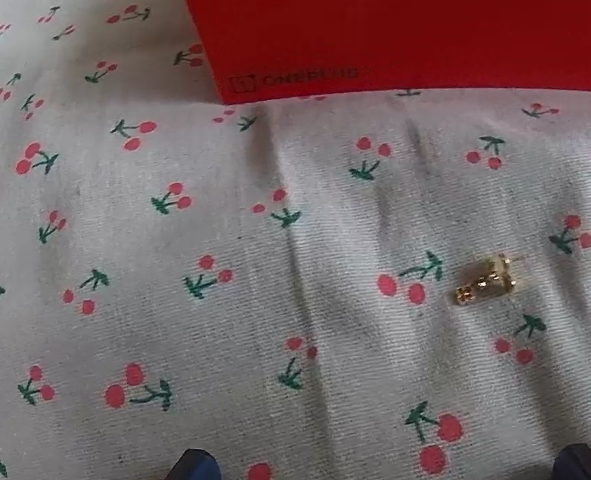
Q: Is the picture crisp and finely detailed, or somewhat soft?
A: The picture is somewhat soft, with fine details looking a little blurred.
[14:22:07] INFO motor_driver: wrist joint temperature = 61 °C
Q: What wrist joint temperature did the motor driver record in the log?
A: The log recorded a wrist joint temperature of 61 °C.
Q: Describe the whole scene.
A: A pale fabric printed with red cherries and green leaves covers the surface. A red, flat-sided object with faint dark lettering extends in from the top edge, and a small shiny gold-coloured item lies on the fabric toward the right. Two dark tips poke in at the bottom edge.
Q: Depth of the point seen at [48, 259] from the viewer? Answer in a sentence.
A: The depth of the point seen at [48, 259] is 0.15 m.
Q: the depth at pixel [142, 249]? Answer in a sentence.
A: In this image, the depth of pixel [142, 249] is roughly 0.15 m.
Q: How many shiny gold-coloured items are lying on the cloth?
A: Just one.
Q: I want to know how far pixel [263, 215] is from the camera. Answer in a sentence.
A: The range from the camera to pixel [263, 215] is 0.15 m.
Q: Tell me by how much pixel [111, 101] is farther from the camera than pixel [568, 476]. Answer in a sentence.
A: With pixel [568, 476] set to zero depth, pixel [111, 101] sits at 0.09 m.
